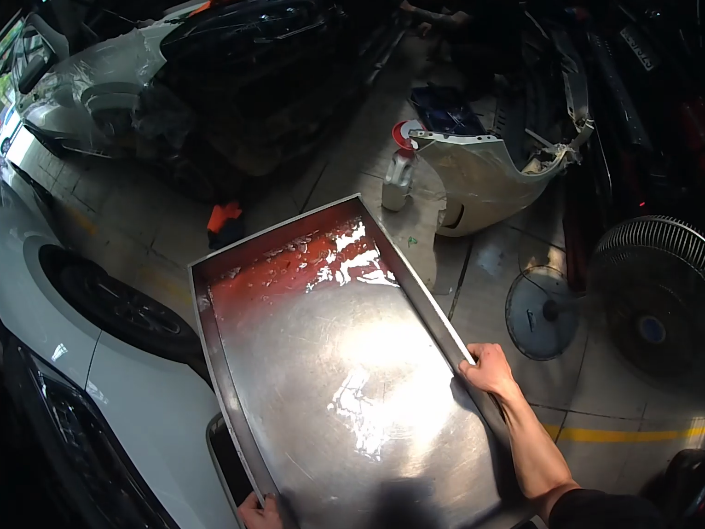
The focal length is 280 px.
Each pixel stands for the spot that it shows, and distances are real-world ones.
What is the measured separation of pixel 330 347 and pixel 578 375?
4.360ft

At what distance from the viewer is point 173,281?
1.258 m

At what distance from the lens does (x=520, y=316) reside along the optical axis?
112.8 cm

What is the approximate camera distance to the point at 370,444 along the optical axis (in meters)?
0.483

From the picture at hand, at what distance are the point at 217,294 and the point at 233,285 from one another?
0.158ft

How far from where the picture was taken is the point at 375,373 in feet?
1.811

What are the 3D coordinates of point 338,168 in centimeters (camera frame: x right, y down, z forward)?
(-7.3, -48.4, 138.2)

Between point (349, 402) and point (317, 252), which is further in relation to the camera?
point (317, 252)

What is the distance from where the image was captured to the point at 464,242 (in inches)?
49.55

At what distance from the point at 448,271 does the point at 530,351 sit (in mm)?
559

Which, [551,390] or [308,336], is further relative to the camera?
[551,390]

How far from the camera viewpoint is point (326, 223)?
28.27 inches

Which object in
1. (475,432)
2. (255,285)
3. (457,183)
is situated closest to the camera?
(475,432)

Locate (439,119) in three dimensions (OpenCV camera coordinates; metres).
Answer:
(0.495, -0.830, 1.422)

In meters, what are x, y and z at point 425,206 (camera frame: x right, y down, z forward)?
(0.349, -0.278, 1.313)

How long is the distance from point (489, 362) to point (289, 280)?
477 mm

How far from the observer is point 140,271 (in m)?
1.309

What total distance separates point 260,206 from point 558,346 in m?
1.598

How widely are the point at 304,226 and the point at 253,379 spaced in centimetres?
39.2

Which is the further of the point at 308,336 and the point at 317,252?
the point at 317,252

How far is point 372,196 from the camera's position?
4.323ft

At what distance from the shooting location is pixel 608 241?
1.542 feet

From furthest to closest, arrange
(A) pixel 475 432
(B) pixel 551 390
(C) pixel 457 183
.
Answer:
(B) pixel 551 390 → (C) pixel 457 183 → (A) pixel 475 432
